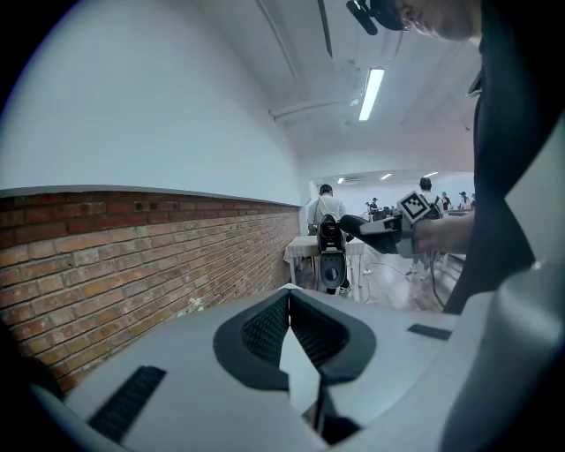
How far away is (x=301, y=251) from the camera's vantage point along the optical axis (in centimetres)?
203.8

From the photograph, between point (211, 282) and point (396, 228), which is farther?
point (211, 282)

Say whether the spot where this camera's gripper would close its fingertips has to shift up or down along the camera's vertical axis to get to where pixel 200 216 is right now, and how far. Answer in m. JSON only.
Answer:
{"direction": "up", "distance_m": 0.109}

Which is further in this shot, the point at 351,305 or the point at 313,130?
the point at 313,130

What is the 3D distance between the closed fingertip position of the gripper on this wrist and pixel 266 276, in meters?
1.531

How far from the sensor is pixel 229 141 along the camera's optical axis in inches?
33.17

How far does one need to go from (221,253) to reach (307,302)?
0.968 meters

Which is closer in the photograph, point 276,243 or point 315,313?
point 315,313

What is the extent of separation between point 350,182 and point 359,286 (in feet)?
13.727

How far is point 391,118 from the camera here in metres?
2.199

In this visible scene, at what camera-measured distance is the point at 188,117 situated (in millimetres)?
499

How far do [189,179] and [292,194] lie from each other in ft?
6.713

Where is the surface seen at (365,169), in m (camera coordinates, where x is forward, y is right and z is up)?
(2.930, 2.009, 1.398)

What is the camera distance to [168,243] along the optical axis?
0.556 m

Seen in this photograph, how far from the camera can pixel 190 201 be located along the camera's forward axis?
2.294 ft

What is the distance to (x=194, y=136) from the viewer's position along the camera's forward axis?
56.2cm

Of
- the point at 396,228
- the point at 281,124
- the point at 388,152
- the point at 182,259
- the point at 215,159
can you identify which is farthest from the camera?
the point at 388,152

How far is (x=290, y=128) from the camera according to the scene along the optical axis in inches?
99.83

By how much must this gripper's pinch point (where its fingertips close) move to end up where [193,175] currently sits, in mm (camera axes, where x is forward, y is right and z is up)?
(475, -476, 312)

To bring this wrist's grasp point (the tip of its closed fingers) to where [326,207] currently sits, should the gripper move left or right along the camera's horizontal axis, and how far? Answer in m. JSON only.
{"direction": "right", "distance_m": 0.505}

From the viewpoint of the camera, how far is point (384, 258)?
2870 millimetres

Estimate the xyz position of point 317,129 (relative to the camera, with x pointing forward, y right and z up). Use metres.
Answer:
(2.716, 0.763, 2.274)

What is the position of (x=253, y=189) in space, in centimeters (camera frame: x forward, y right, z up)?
(116.3, -28.1, 32.5)

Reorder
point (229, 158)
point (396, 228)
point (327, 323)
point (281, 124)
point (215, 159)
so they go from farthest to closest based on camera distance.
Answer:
point (281, 124)
point (229, 158)
point (215, 159)
point (396, 228)
point (327, 323)

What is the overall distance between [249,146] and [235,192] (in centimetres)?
53.1

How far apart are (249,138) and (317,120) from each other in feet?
6.907

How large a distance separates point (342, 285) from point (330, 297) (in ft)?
6.973
